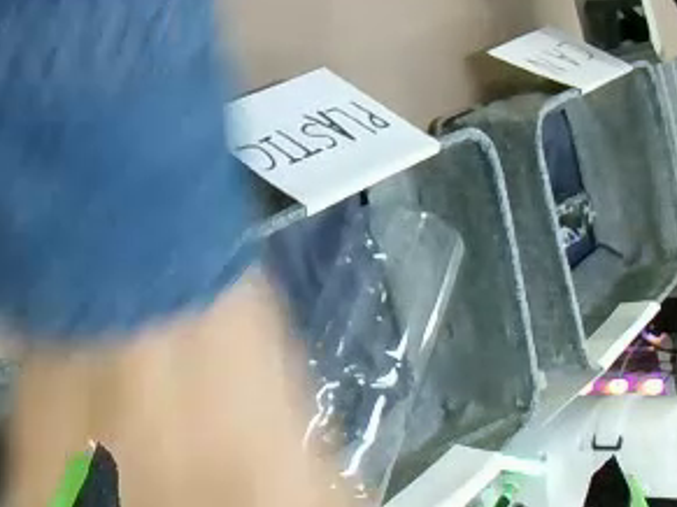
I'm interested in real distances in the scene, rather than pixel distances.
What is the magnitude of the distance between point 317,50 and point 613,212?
433 mm

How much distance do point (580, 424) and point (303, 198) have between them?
0.565 metres

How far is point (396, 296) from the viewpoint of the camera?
617 mm

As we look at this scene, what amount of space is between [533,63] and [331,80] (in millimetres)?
251

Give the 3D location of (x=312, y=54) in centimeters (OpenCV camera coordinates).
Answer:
(-1.7, -14.1, 58.7)

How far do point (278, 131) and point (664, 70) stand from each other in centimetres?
150.7

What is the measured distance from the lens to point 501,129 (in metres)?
0.634

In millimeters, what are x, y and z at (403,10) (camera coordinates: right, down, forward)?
(55, -199, 672)

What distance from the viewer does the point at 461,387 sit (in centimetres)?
63.7

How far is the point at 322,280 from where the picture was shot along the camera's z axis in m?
0.563

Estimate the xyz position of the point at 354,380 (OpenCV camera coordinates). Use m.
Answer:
(0.012, 0.088, 0.584)

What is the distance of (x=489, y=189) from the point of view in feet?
1.870

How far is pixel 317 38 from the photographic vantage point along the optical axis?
59.2cm

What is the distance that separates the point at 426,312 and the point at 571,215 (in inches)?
11.82

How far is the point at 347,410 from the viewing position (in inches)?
22.70

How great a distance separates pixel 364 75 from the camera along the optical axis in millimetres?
627

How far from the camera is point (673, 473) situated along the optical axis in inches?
32.02

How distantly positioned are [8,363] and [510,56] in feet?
1.733
